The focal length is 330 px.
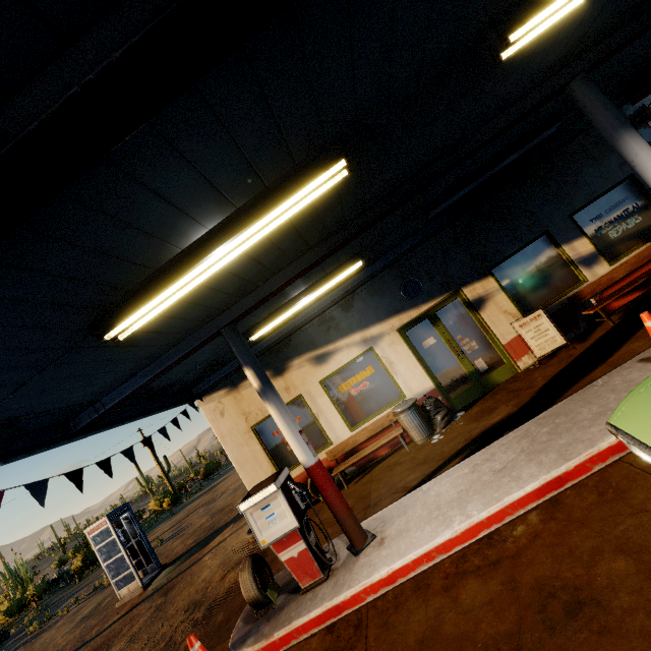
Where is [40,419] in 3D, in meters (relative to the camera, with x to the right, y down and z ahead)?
(-4.06, 1.34, 4.63)

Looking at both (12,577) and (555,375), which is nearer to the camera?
(555,375)

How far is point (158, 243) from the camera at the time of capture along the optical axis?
277 cm

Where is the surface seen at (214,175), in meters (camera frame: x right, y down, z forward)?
(-0.84, -1.13, 2.46)

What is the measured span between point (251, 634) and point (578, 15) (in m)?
8.56

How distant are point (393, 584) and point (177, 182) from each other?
487 centimetres

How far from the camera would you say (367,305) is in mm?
8656

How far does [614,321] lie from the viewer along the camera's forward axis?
23.9 ft

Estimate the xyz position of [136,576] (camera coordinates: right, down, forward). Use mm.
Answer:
(-6186, 8221, 10672)

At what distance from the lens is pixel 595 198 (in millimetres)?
7926

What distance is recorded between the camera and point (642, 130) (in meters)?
7.87

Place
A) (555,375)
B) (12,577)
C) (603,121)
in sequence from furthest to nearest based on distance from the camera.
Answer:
(12,577), (555,375), (603,121)

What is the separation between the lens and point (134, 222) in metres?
2.40

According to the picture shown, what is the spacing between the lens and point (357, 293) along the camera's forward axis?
28.5ft

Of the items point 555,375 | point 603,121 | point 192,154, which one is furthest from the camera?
point 555,375

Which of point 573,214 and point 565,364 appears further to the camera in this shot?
point 573,214

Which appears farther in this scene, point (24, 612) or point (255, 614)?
point (24, 612)

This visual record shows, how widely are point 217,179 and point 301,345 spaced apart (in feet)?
21.6

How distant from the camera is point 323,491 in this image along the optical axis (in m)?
4.89

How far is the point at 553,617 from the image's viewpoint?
8.82 feet

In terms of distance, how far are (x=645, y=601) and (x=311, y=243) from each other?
187 inches

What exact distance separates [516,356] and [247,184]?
779cm

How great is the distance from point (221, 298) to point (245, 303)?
506 millimetres
